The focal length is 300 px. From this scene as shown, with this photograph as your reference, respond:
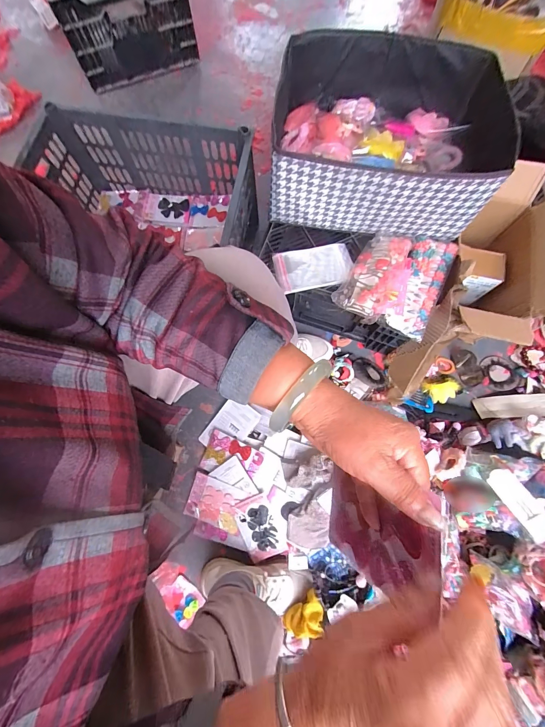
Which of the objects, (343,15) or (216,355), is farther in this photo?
(343,15)

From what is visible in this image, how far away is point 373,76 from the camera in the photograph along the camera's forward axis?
2.099 feet

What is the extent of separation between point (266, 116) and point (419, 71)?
0.58 meters

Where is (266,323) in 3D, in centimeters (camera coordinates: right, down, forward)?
(-0.5, -3.2, 23.9)

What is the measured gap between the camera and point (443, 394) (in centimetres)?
74.5

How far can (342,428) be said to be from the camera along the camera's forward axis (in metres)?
0.21

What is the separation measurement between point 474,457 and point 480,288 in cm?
40.8

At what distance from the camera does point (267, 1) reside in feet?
3.89

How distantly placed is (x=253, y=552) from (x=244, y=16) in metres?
1.83

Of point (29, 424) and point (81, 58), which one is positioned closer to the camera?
point (29, 424)

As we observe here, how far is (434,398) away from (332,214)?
19.54 inches

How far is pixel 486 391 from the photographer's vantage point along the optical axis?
0.77 meters

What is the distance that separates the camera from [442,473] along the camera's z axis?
26.27 inches

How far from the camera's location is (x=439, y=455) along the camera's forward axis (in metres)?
0.69

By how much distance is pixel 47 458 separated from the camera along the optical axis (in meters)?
0.18

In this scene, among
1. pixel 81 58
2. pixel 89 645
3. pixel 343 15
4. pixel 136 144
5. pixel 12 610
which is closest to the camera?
pixel 12 610

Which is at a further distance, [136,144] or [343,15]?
[343,15]

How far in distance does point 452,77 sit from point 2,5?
219.2cm

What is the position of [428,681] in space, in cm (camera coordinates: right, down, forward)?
(7.0, 14.2, 13.4)

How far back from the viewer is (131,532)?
0.22m

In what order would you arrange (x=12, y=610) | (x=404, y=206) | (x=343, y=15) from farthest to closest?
1. (x=343, y=15)
2. (x=404, y=206)
3. (x=12, y=610)

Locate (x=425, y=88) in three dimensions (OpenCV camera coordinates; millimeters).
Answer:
(332, -596, 649)

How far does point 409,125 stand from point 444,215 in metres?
0.23
